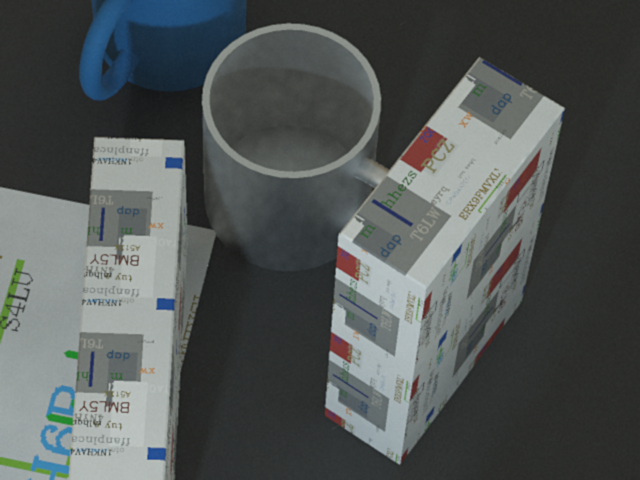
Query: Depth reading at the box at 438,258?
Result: Roughly 98.2 centimeters from the viewpoint.
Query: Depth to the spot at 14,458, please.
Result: It's roughly 112.5 centimeters from the lens.
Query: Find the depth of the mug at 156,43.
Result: I'd estimate 117.5 centimeters.
